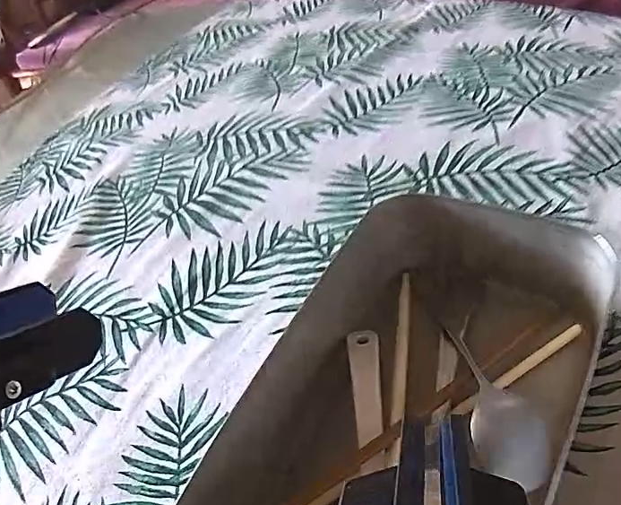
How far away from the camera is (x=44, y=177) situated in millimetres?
524

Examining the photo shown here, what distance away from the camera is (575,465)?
0.672 feet

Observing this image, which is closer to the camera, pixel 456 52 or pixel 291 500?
pixel 291 500

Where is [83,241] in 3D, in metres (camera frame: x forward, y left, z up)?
(0.415, 0.182, 0.011)

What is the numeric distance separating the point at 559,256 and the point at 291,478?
0.535ft

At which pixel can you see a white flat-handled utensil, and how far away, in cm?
[362, 381], 23.9 cm

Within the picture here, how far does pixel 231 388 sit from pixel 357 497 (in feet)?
0.651

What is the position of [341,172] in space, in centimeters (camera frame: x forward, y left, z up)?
(39.2, -2.1, 5.7)

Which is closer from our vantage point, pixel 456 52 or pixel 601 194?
pixel 601 194

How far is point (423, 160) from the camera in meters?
0.382

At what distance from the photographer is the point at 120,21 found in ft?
2.936

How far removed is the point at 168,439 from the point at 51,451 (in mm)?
81

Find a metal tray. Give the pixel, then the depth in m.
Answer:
(288, 355), 0.232 m

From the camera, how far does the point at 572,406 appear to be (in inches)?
8.75

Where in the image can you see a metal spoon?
(509,426)

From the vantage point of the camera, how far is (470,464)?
97mm

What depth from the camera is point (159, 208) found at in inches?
16.50

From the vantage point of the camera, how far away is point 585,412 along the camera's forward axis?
8.71 inches

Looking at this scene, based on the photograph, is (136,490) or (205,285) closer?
(136,490)

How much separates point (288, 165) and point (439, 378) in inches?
8.56
